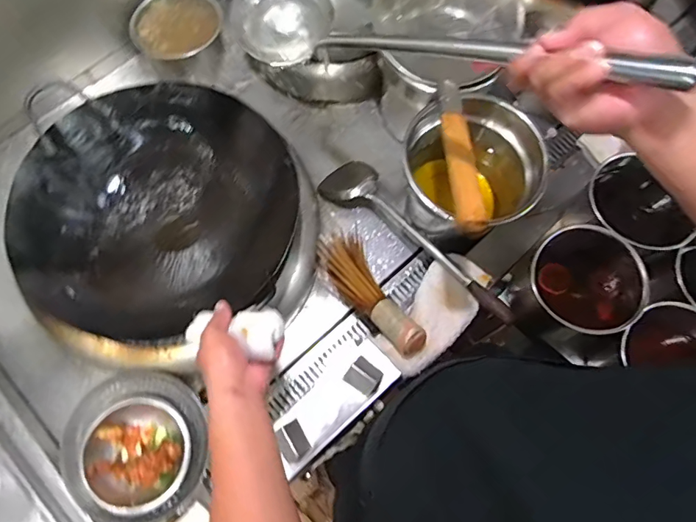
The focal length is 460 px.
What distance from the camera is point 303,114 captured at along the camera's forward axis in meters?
0.994

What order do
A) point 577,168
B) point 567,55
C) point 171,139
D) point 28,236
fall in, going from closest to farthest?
point 567,55 → point 28,236 → point 171,139 → point 577,168

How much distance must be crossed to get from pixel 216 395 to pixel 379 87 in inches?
29.77

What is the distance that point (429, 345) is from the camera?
2.567 feet

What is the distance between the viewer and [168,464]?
71.5 cm

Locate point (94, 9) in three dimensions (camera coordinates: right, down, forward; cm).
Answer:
(-52.9, -52.1, 96.3)

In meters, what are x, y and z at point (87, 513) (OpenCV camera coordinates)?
(-0.406, 0.395, 0.680)

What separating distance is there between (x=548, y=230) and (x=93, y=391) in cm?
88.9

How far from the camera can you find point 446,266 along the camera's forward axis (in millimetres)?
842

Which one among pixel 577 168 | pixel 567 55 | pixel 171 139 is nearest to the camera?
pixel 567 55

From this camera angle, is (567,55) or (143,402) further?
(143,402)

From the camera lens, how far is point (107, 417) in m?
0.734

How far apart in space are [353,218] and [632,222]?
1.625ft

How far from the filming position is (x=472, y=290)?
82.2 cm

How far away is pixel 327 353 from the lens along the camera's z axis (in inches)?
34.42

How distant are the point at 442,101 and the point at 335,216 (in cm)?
29.5

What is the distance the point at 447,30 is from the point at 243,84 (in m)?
0.421

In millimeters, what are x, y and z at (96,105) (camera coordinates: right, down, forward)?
(-419, -257, 759)

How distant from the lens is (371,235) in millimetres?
928

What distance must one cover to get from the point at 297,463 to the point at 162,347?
288mm

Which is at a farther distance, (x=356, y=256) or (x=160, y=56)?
(x=160, y=56)

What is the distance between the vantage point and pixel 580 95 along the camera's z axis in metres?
0.416
